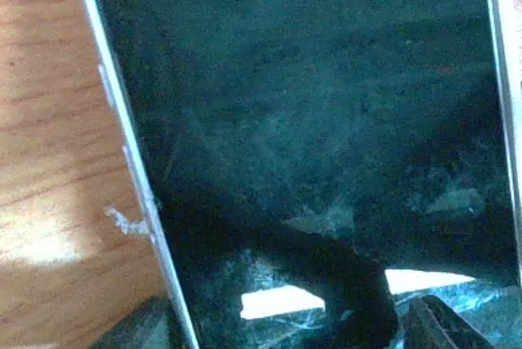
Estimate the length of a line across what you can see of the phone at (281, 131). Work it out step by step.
Real size ≈ 7.0 cm
Opposite edges: (131, 169), (509, 74)
Size in pixels = √((509 - 131)² + (169 - 74)²) = 390 px
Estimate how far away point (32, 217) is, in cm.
8.0
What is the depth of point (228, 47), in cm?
8.2
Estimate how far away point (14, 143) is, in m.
0.078
